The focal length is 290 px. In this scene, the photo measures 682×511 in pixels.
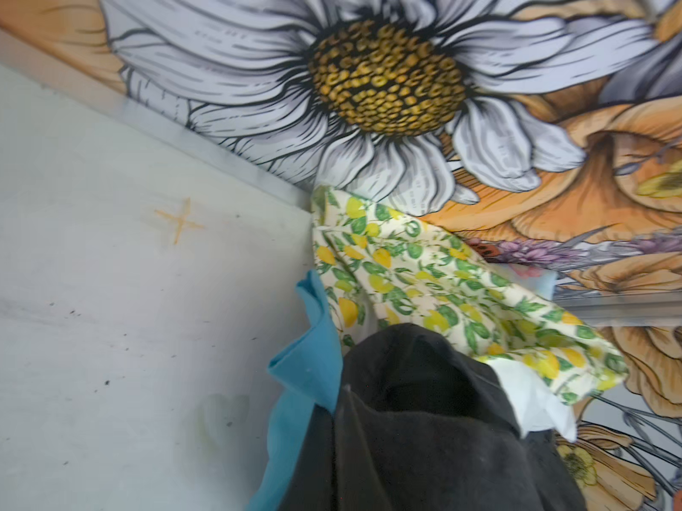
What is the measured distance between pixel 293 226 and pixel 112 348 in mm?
157

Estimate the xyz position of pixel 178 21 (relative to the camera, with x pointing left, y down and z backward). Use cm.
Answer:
(9.6, -13.0, -16.4)

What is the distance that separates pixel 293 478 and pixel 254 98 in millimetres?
218

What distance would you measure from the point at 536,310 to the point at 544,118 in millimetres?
176

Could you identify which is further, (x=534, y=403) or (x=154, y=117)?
(x=534, y=403)

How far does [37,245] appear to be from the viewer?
15.9 centimetres

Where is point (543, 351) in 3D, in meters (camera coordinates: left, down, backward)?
(-0.180, 0.080, -0.264)

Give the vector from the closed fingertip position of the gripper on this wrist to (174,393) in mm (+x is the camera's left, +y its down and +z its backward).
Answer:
(106, 36, -93)

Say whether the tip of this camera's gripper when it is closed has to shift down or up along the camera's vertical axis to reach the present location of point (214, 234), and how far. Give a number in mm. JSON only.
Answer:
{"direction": "up", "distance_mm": 64}

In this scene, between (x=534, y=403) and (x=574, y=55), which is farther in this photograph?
(x=534, y=403)

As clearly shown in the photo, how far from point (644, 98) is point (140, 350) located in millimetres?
345

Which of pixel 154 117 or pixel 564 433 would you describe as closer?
pixel 154 117

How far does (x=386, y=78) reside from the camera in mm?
183

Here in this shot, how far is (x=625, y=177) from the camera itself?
240 mm

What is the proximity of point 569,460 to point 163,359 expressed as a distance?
65.3cm

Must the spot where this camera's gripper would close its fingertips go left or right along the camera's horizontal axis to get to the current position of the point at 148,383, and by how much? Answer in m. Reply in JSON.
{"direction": "left", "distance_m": 0.118}

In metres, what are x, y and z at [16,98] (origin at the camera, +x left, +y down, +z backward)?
(0.193, -0.087, -0.163)

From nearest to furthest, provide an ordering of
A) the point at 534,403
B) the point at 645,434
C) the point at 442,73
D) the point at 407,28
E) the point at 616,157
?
the point at 407,28
the point at 442,73
the point at 616,157
the point at 534,403
the point at 645,434

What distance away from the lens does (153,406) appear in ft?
0.591

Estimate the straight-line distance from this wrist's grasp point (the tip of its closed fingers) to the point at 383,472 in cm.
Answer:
6.1

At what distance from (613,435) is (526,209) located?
438 mm

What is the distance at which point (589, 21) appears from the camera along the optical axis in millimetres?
144

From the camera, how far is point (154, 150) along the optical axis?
0.206 m

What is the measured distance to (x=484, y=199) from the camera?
0.290 m

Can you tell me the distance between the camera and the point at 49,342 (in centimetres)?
15.6

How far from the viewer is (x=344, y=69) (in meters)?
0.180

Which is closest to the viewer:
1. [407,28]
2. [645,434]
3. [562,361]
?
[407,28]
